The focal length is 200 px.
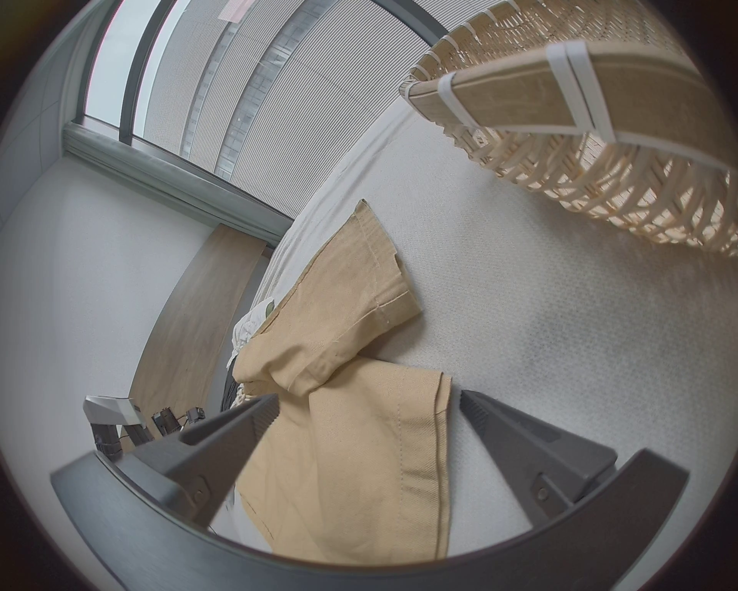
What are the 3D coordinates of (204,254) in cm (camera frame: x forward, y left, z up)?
(103.8, 104.4, 26.9)

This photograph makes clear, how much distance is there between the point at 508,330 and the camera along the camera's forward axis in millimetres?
71

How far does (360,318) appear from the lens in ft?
0.387

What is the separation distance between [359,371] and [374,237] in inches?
5.19

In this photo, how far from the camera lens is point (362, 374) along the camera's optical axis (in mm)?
115

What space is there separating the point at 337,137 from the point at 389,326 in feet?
3.972

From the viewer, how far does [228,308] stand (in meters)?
1.011

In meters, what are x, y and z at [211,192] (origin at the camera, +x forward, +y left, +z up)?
(0.975, 0.992, 0.657)

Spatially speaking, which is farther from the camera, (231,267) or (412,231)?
(231,267)

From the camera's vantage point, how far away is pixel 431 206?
0.147 m

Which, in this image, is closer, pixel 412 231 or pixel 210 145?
pixel 412 231

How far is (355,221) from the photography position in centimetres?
26.9

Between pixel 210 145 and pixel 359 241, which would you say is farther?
pixel 210 145

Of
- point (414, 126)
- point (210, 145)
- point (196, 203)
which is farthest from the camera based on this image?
point (196, 203)

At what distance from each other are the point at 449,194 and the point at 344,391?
158 millimetres

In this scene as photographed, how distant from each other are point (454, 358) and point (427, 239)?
8.5 centimetres

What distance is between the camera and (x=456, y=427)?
7.1 cm

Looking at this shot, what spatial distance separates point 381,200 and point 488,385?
22.8 cm

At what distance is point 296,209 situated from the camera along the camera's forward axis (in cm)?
127.7

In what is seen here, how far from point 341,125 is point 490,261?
1199 mm

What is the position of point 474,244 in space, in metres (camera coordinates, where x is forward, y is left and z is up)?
(0.101, -0.059, 0.029)

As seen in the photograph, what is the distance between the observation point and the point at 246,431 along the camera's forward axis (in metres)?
0.062

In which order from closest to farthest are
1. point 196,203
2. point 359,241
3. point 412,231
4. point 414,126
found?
point 412,231, point 359,241, point 414,126, point 196,203
